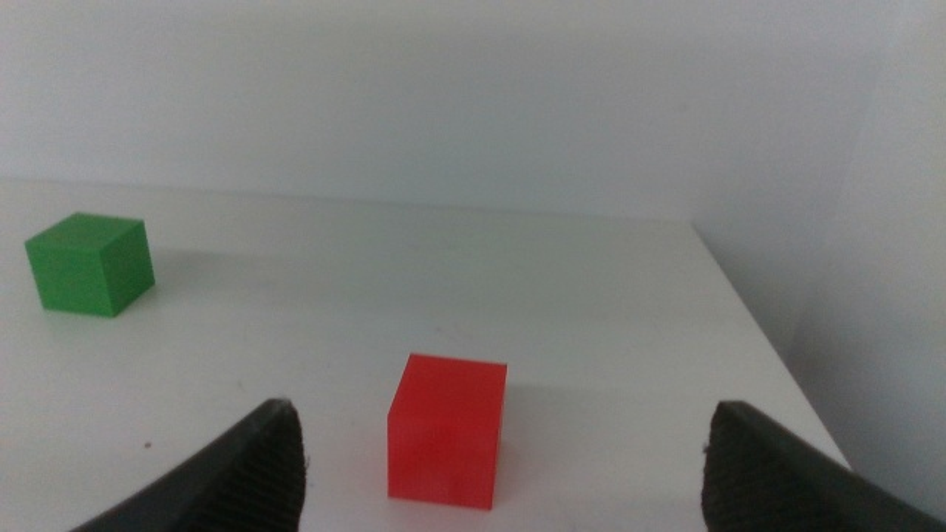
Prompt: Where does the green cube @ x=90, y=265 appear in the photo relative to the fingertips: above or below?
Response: Above

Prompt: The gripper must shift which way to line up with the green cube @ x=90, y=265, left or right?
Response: left

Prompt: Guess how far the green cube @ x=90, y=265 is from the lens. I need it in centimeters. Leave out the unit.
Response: 43

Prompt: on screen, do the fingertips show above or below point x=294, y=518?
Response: Above

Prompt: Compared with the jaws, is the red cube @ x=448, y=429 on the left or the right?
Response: left

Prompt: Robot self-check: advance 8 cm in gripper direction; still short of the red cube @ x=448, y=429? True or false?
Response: True

